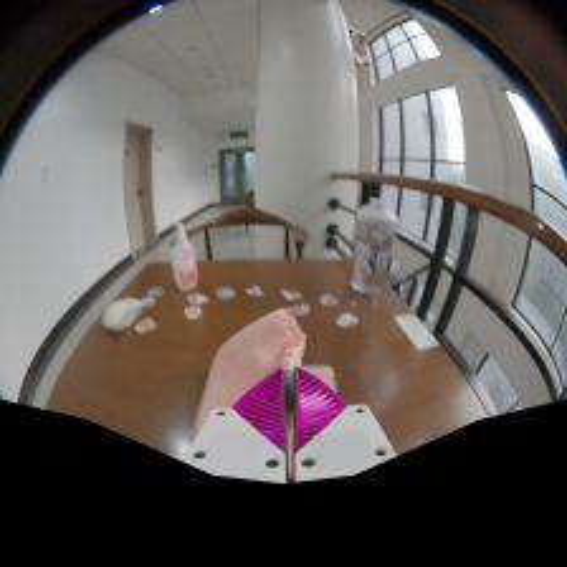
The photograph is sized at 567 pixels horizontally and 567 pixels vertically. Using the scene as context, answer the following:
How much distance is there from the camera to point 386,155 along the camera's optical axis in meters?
4.91

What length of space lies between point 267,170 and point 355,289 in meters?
1.36

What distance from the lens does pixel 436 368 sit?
0.27m

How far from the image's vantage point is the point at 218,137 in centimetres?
605.7

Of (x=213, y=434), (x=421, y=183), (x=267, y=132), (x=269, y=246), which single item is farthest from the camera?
(x=269, y=246)

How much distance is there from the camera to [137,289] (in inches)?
18.70

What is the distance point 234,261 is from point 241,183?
7.01 m

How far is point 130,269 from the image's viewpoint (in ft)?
7.96

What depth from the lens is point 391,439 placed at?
0.597 feet

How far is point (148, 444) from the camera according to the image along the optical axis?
0.16 meters

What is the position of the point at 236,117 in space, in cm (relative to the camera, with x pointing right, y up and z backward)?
(-124.5, 434.6, -451.3)

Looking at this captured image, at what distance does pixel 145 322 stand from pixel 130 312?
1.58 inches

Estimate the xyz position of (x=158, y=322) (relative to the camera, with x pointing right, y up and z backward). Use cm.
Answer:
(-23.8, -7.6, -36.7)

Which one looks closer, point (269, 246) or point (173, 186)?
point (269, 246)

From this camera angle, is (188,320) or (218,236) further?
(218,236)

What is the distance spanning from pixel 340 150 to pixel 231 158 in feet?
20.79

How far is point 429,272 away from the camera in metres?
0.54

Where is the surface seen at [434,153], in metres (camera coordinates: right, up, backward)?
(3.173, 2.742, -3.201)

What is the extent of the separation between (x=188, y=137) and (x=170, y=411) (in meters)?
6.01

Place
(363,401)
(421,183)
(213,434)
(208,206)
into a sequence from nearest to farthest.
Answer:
(213,434) < (363,401) < (421,183) < (208,206)

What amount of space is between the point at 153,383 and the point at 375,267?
1.475 feet

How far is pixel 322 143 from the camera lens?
128.5 centimetres

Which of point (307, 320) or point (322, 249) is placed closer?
point (307, 320)
